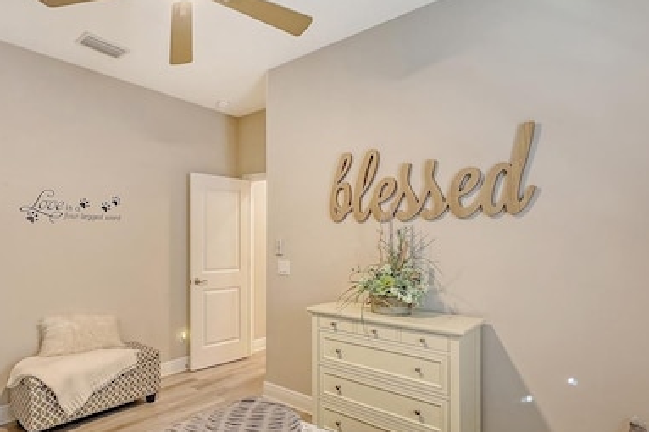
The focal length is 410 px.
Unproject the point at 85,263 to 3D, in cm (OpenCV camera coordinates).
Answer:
(-202, 40, 308)

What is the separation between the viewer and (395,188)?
9.42ft

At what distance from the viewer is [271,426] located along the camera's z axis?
1540mm

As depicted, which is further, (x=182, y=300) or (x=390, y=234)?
(x=182, y=300)

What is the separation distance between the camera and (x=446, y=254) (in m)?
2.68

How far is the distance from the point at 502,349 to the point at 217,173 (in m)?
3.09

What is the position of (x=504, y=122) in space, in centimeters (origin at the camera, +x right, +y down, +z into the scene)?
(93, -49, 255)

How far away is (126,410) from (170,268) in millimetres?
1372

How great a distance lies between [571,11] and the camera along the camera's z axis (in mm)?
2424

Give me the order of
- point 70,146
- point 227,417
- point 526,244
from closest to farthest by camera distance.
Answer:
point 227,417 < point 526,244 < point 70,146

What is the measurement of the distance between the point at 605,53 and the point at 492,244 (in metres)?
1.03

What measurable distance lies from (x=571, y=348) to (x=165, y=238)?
3.15m

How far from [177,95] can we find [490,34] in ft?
8.76

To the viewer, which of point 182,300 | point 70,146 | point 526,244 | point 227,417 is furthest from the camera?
point 182,300

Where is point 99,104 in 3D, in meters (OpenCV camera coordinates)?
(-1.94, -0.96, 3.24)

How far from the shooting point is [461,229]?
2.64 metres

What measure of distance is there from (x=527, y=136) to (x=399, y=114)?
76 cm

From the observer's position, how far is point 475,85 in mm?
2648

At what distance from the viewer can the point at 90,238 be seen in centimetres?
312

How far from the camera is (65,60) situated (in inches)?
118

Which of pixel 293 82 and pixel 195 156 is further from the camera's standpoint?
pixel 195 156

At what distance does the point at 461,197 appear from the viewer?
2.64 m

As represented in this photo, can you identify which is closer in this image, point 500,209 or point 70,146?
point 500,209
